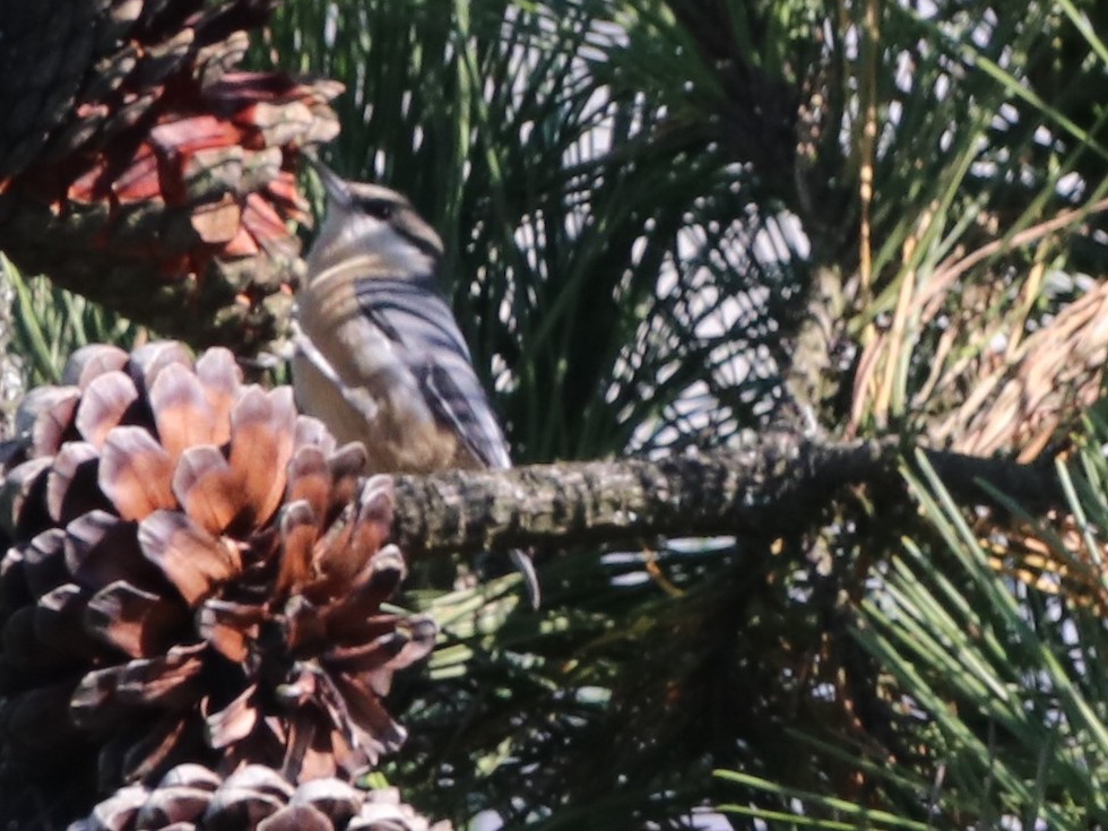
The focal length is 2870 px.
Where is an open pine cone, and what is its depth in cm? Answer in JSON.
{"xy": [187, 574], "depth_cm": 57.7}
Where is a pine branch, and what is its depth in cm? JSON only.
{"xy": [715, 493], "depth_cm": 64.2}
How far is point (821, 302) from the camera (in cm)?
69.7
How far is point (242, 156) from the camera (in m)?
0.654
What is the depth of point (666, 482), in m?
0.641
